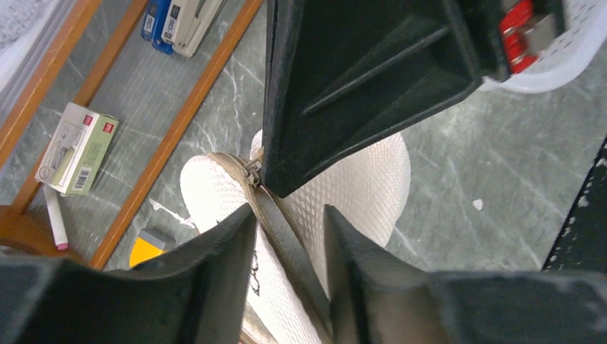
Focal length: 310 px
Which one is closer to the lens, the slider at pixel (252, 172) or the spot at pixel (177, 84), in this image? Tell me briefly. Going with the slider at pixel (252, 172).
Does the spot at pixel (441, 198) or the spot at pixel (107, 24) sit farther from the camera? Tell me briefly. The spot at pixel (107, 24) is farther.
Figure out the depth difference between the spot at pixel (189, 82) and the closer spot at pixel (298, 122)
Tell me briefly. 31.8 centimeters farther.
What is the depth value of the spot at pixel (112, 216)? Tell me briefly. The spot at pixel (112, 216) sits about 41.6 centimeters away.
